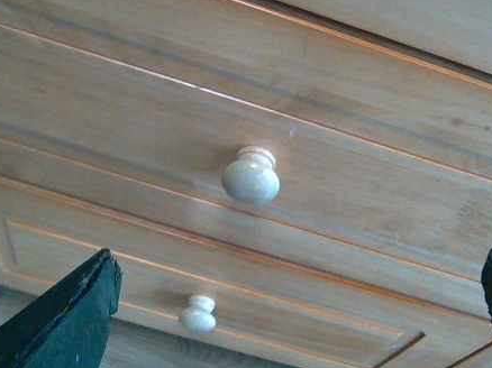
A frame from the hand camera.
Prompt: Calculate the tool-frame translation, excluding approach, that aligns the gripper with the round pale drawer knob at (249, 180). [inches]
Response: 0.4 inches to the left, 1.2 inches down

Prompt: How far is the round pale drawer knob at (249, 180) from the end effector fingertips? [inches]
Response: around 3.5 inches

